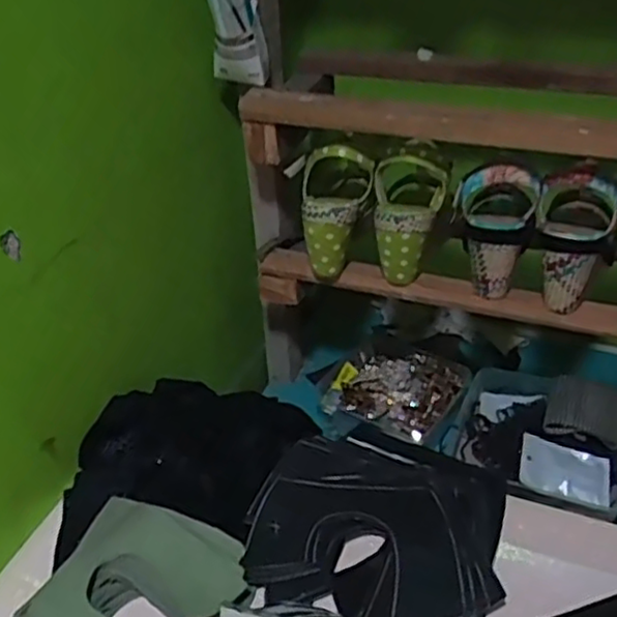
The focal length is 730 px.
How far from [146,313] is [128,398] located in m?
0.095

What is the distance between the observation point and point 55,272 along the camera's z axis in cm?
65.5

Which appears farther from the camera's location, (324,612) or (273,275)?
(273,275)

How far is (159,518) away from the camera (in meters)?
0.632

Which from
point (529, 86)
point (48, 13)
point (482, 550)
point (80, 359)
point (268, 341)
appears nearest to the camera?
point (48, 13)

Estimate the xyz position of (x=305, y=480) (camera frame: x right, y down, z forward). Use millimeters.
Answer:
(-2, 162, 686)

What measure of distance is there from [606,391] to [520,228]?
0.267 meters

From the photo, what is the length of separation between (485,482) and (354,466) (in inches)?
4.91

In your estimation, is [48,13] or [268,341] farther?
[268,341]

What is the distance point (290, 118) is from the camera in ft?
2.469

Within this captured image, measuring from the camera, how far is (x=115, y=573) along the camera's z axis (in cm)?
62.1

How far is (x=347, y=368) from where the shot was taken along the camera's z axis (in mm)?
975

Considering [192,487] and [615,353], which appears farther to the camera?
[615,353]

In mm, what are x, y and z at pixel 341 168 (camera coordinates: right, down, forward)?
(40, -172, 892)

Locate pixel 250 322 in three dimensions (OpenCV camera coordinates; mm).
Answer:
(-81, 19, 1001)

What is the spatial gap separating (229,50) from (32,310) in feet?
1.120

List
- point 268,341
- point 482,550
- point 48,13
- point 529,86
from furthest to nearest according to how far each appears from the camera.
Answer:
point 268,341, point 529,86, point 482,550, point 48,13

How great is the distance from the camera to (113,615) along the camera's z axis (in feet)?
2.024

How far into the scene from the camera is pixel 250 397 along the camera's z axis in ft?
2.458

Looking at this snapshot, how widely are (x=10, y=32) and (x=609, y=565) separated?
657mm

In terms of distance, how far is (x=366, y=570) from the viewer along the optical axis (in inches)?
25.13

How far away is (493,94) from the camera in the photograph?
829 mm

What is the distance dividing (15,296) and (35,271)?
30 millimetres
